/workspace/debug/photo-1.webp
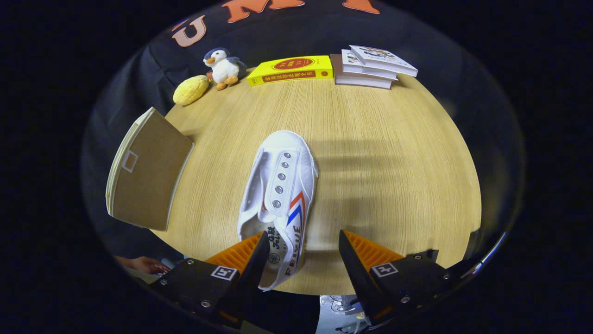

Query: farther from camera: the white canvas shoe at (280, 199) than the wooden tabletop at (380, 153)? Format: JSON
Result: {"answer": false}
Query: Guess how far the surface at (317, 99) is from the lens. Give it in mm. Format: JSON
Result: {"answer_mm": 303}
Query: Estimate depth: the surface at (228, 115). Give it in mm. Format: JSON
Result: {"answer_mm": 329}
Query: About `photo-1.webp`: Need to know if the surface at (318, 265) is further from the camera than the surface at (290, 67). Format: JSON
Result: {"answer": false}
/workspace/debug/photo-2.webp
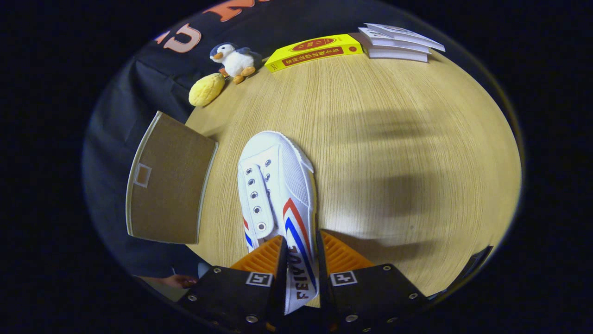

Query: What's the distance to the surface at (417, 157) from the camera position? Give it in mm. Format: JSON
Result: {"answer_mm": 132}
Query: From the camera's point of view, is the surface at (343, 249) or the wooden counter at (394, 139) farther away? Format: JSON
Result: {"answer": "wooden counter at (394, 139)"}
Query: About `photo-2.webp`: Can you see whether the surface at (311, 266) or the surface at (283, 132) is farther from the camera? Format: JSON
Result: {"answer": "surface at (283, 132)"}
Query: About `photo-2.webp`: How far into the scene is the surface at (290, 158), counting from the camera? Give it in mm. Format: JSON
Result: {"answer_mm": 154}
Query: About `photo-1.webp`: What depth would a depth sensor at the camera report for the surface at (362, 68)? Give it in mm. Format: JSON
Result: {"answer_mm": 269}
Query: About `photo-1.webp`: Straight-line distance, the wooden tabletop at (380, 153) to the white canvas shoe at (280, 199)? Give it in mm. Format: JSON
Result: {"answer_mm": 176}
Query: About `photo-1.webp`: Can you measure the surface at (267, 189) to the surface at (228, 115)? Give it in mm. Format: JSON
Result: {"answer_mm": 293}
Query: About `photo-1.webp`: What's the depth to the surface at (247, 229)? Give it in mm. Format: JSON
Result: {"answer_mm": 155}
